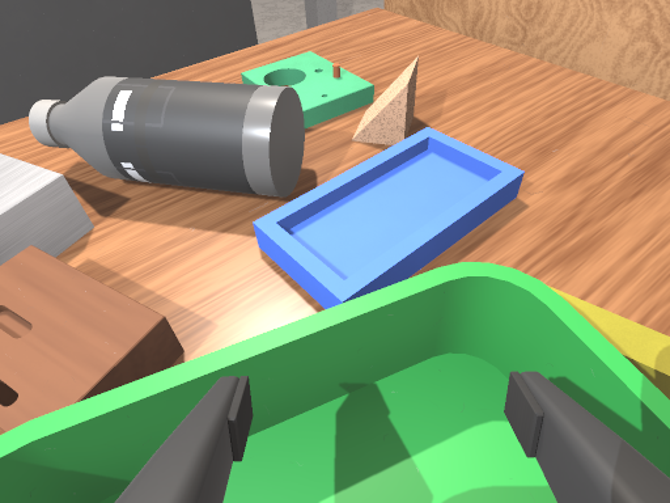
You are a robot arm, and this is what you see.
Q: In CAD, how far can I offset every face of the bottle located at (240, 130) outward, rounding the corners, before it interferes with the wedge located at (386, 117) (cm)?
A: About 4.3 centimeters.
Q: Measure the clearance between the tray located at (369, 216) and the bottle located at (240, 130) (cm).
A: About 1.3 centimeters.
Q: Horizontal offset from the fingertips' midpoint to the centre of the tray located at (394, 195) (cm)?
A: About 13.2 centimeters.
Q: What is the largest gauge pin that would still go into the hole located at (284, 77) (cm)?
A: About 3.5 centimeters.
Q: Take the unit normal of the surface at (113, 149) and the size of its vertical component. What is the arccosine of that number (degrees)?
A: About 80°.
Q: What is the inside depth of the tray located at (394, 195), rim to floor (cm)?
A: About 0.9 centimeters.
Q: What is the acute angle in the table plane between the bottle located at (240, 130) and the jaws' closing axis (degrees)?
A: About 14°.
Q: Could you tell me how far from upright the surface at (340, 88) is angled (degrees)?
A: About 89°.
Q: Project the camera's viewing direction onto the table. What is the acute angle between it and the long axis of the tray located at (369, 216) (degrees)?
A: About 53°.
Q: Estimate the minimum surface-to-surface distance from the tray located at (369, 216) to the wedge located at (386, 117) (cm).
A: About 1.4 centimeters.
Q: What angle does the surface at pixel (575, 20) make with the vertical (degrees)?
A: About 0°.
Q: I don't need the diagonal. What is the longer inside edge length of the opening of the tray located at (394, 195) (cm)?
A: About 11.9 centimeters.
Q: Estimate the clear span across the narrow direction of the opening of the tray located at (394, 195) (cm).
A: About 5.4 centimeters.
